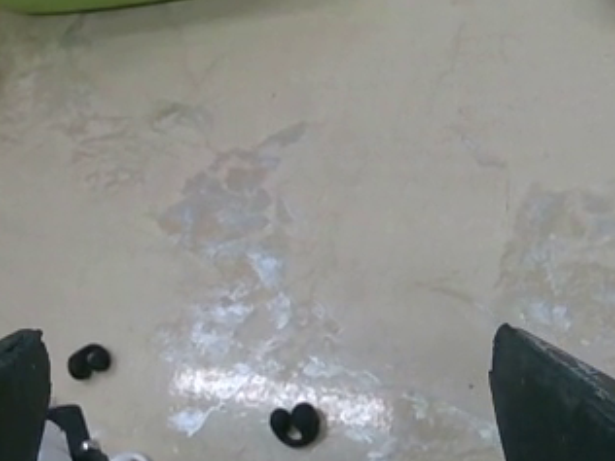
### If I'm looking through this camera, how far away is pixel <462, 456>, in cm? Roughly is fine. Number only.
37

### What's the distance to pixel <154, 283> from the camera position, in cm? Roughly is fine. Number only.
48

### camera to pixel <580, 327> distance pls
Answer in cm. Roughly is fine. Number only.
38

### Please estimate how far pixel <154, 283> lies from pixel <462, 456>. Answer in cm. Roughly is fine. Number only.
22

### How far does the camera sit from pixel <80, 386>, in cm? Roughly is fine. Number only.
47

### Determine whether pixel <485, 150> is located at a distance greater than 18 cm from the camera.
Yes

